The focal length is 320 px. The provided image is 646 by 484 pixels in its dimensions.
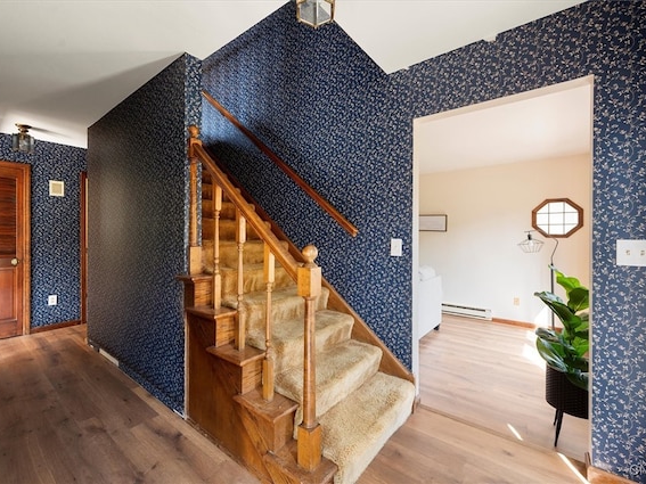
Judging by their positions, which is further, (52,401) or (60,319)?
(60,319)

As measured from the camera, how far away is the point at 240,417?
169 cm

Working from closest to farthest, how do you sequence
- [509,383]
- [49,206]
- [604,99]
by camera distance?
[604,99] < [509,383] < [49,206]

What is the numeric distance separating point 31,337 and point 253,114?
11.8 ft

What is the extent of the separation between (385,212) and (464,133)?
187 cm

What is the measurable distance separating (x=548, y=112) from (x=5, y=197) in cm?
568

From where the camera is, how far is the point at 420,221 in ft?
18.6

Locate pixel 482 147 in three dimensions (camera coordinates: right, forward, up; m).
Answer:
(1.96, 4.01, 1.17)

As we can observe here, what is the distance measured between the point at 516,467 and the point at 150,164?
2984mm

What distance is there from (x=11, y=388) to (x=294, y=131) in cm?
306

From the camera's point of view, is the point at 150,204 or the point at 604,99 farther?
the point at 150,204

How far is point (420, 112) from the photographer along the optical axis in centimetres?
212

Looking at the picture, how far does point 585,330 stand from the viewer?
1.97m

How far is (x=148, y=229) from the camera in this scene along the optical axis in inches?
92.8

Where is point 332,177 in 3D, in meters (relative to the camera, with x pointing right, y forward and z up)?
(0.07, 2.61, 0.53)

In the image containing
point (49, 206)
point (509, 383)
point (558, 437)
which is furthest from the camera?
point (49, 206)

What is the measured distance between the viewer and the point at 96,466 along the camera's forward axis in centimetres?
162

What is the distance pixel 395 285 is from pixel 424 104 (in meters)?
1.23

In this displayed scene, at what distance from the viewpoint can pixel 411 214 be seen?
7.18 feet

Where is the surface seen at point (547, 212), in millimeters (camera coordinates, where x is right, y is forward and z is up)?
(3135, 4587, 416)

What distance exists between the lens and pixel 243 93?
3406mm

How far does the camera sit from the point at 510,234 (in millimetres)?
4807

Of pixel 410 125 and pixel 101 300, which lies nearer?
pixel 410 125
